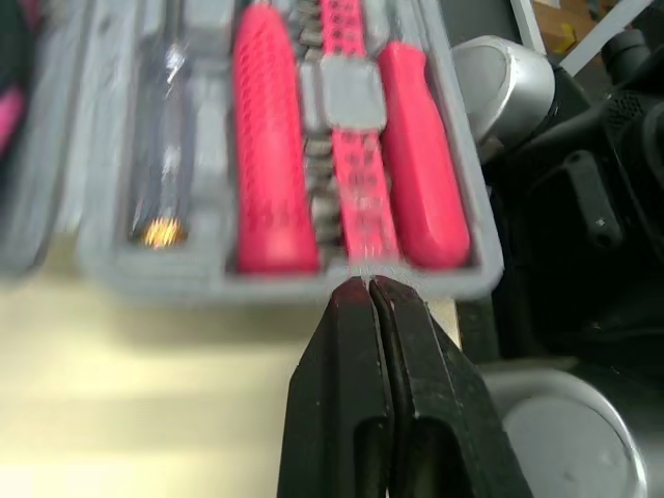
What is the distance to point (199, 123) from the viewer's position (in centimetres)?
12.6

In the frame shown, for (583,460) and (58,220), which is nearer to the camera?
(58,220)

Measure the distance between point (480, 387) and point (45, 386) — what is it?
0.333 feet

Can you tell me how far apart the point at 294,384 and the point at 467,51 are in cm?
30.4

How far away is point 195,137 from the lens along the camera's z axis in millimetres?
124

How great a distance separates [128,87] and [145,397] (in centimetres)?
8.9

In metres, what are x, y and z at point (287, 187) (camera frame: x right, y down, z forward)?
(-0.013, -0.017, 0.113)

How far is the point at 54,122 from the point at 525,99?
0.255 meters

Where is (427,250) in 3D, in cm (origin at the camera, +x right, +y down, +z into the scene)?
(2.6, 0.0, 11.5)

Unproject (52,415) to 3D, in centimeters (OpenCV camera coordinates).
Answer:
(-6.9, 4.1, 9.8)

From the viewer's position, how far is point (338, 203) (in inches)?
4.72

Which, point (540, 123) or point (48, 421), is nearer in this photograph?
point (48, 421)

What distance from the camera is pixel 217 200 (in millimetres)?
119

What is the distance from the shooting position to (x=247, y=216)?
0.110 m

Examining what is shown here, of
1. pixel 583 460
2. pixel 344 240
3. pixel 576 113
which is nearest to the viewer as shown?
pixel 344 240

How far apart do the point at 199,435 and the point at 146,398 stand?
0.017 m

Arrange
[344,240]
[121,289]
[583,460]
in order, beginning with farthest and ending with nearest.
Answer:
1. [583,460]
2. [344,240]
3. [121,289]

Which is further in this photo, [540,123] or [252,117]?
[540,123]

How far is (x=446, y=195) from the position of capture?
120mm

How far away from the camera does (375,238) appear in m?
0.116

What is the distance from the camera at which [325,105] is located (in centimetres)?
13.1

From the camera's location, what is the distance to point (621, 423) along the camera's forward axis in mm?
179

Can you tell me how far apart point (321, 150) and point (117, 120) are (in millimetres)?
59
